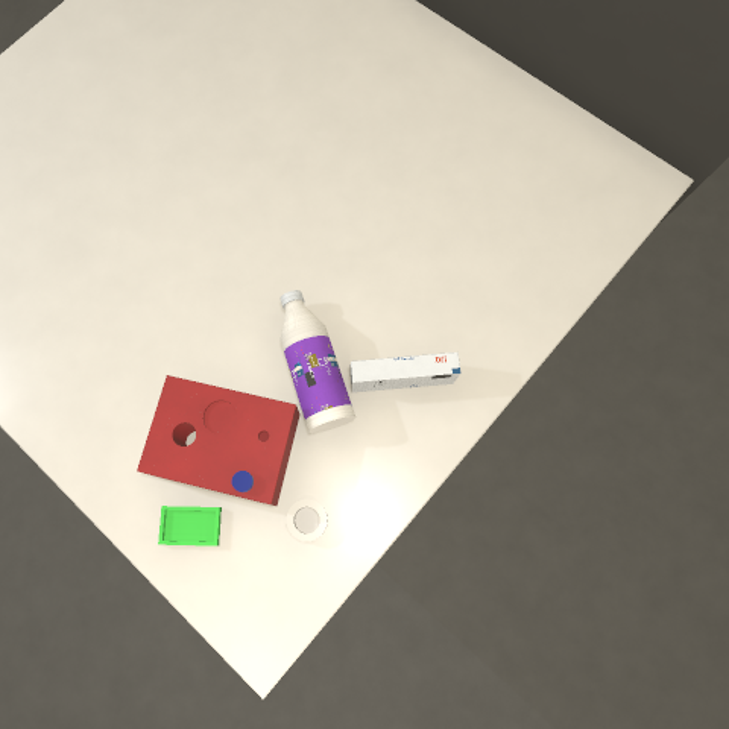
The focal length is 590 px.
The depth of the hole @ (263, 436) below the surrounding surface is 1.0cm.
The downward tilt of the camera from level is 74°.
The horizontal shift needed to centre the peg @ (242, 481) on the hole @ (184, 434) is 9.3cm.
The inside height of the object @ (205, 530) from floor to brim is 0.8cm.
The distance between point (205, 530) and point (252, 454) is 12.5cm.
